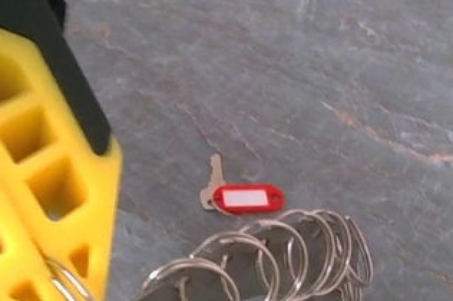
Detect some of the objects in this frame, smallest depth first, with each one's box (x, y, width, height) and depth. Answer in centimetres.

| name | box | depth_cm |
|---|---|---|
| red key tag | [212, 183, 72, 32] | 38.1 |
| silver key | [199, 153, 26, 58] | 39.7 |

